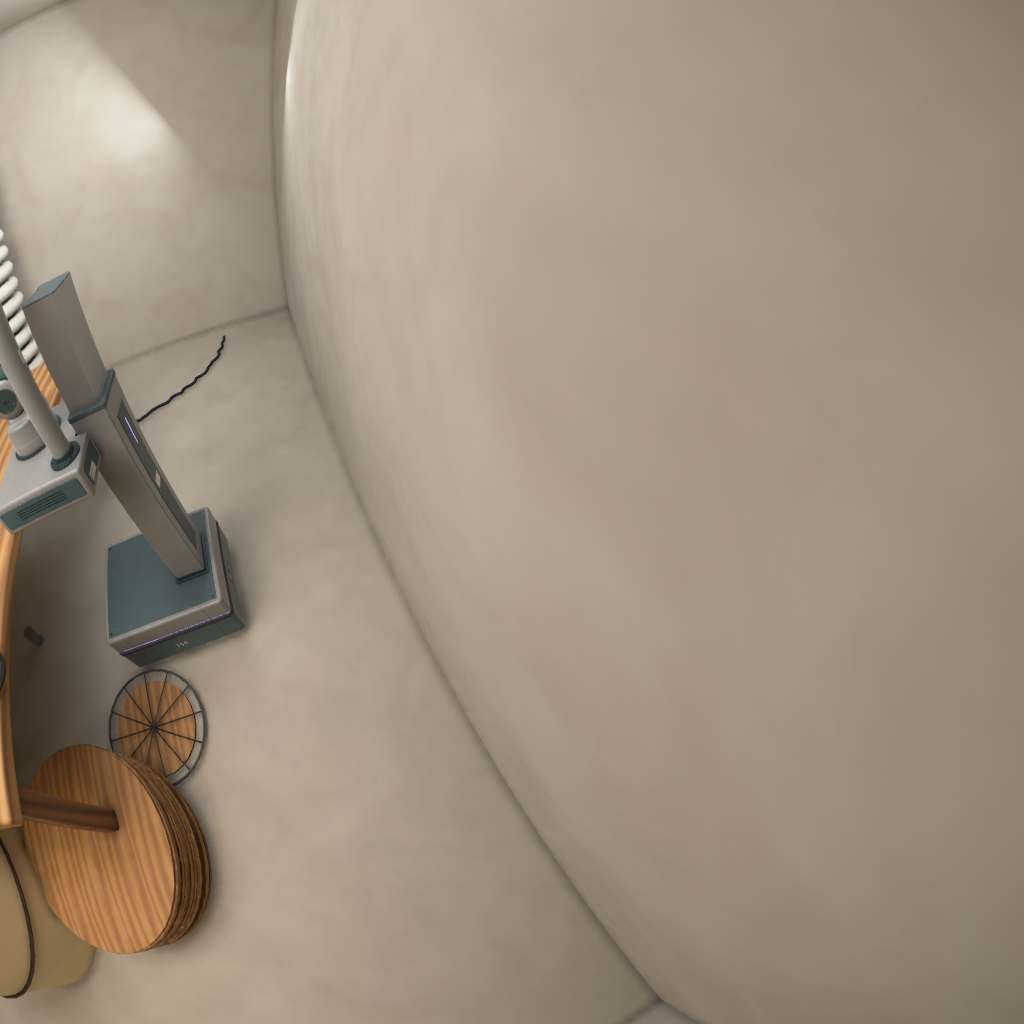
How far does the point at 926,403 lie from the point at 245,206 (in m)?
3.349

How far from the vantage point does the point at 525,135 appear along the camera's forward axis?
27.1 cm

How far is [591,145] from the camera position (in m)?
0.227

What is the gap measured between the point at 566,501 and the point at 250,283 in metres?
3.251

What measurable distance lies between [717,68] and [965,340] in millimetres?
180

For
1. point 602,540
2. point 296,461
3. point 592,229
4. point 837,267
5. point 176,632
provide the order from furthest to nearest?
point 296,461
point 176,632
point 602,540
point 592,229
point 837,267

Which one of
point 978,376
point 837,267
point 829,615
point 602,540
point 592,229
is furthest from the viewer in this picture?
point 602,540

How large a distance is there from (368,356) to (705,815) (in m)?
1.026

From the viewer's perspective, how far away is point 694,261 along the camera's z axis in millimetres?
209

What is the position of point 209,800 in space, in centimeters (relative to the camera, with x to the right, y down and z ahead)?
(-97.5, 92.9, 99.2)

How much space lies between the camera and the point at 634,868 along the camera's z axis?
570 mm

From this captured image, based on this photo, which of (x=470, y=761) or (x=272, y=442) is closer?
(x=470, y=761)

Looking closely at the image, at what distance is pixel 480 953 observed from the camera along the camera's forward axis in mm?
855

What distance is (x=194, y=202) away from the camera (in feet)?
6.012

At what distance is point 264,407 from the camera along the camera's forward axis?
211.8 centimetres

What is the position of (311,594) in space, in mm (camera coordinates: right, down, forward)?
(-746, 307, 1530)

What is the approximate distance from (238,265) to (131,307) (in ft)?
2.756

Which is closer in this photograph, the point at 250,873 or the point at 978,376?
the point at 978,376

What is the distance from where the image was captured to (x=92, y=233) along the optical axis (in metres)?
1.502

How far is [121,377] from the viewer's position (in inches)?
85.12

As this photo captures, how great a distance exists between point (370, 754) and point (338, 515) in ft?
3.182

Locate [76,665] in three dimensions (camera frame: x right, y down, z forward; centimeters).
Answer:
(-174.6, 61.5, 110.2)

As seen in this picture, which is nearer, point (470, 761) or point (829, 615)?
point (829, 615)
